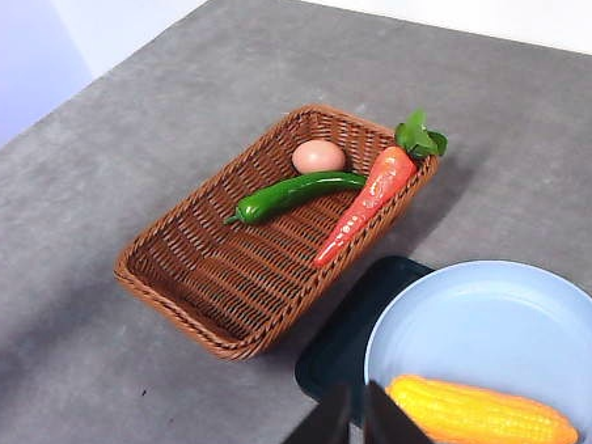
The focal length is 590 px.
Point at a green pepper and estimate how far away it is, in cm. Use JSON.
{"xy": [295, 194], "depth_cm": 61.2}
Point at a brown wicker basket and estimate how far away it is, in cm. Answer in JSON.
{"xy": [214, 278], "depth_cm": 58.9}
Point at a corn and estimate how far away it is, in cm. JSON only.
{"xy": [483, 417], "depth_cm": 41.6}
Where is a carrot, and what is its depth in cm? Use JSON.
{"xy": [366, 202], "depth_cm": 55.9}
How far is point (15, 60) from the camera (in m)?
1.101
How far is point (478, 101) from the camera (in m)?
0.726
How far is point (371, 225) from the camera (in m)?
0.531
